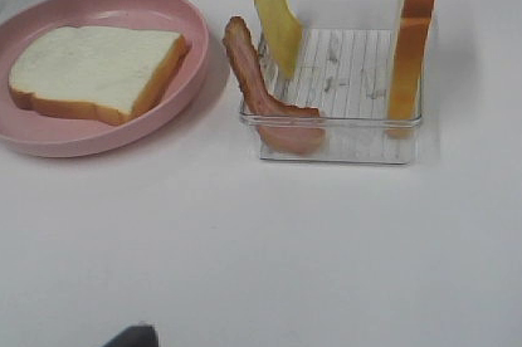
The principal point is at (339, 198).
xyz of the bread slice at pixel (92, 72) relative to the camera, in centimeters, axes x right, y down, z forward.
-20.3, -10.2, 52.1
